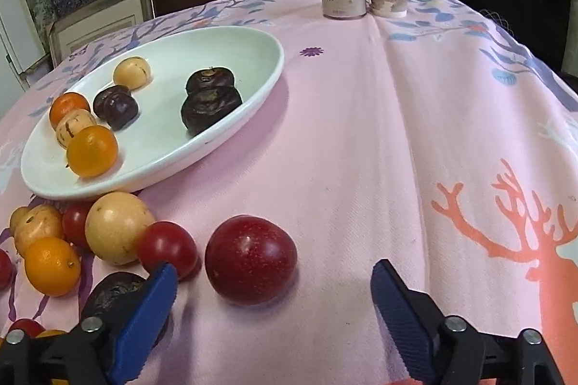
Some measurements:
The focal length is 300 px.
(1) Thinking about the big red plum, would the plate at (187, 59) need to go farther away from the camera or closer to the camera to end up in the same spot?
Solution: closer
(2) Fingers open to 3 in. Is the big red plum too wide for them?
Solution: no
(3) To be horizontally centred in the wrist-camera photo, does the plate at (187, 59) need to move right or left?
Solution: right
(4) If the robot picked up the plate at (187, 59) and carried it over to the big red plum, would it move up or down in the image?
Solution: down
